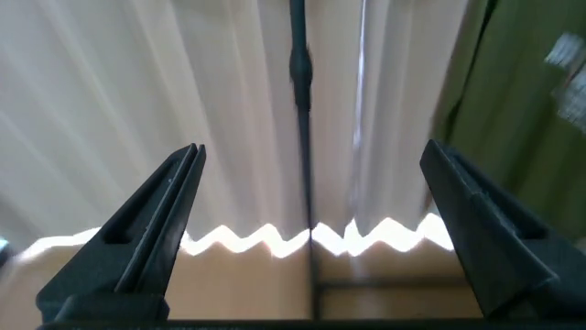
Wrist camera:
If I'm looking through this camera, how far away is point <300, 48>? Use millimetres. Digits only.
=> 414
